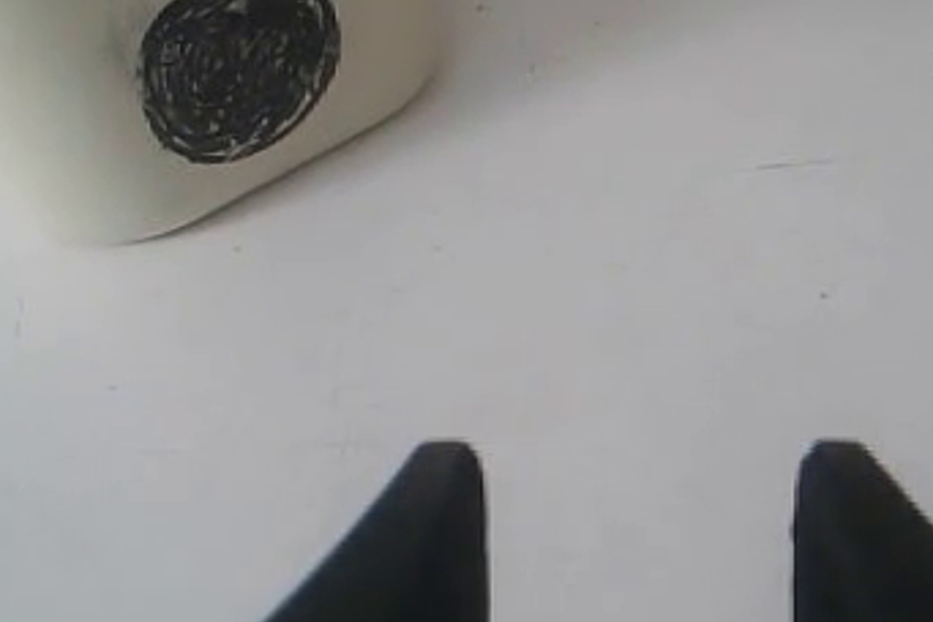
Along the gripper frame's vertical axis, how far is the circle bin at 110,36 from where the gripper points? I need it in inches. 1.0 down
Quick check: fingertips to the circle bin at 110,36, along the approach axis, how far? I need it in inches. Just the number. 10.8
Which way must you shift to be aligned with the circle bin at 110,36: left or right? left
